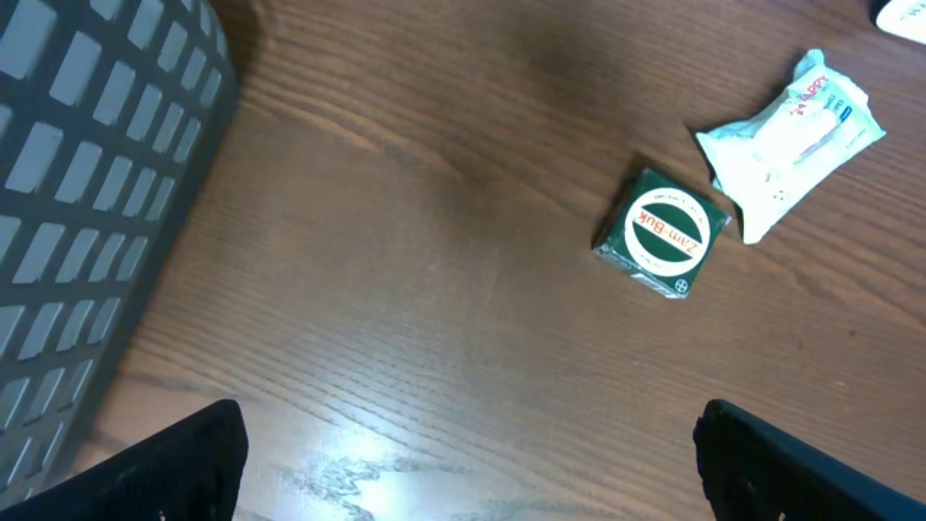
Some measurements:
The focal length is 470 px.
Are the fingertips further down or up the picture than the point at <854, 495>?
In the picture, the fingertips appear further up.
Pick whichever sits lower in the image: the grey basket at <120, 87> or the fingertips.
In the image, the fingertips appear lower than the grey basket at <120, 87>.
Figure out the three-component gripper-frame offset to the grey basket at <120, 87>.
14.5 cm left, 5.2 cm up and 13.7 cm forward from the fingertips.
